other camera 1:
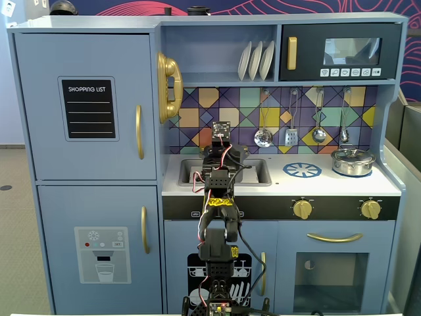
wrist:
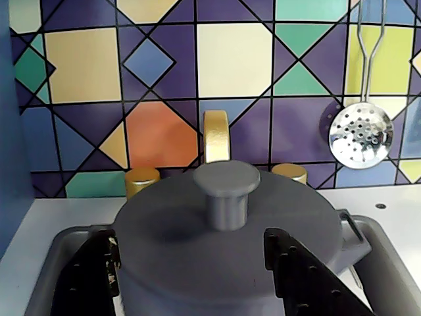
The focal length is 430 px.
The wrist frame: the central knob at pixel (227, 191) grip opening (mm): 21
